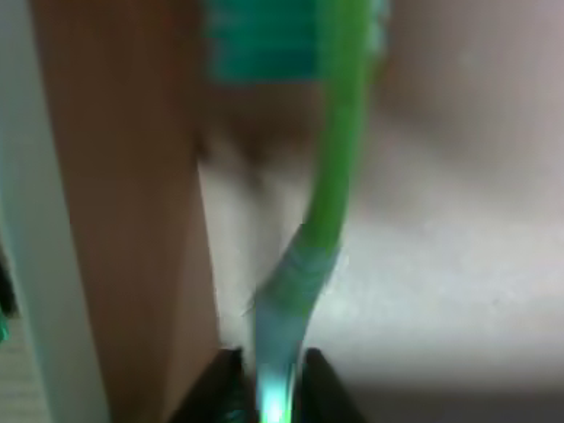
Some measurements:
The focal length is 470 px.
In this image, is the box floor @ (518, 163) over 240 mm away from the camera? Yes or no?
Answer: No
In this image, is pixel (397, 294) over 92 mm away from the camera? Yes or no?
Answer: Yes
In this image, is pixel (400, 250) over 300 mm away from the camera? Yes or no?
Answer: No
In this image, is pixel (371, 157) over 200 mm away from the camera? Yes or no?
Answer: No
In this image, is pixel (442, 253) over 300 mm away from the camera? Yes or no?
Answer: No
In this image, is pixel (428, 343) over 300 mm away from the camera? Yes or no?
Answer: No
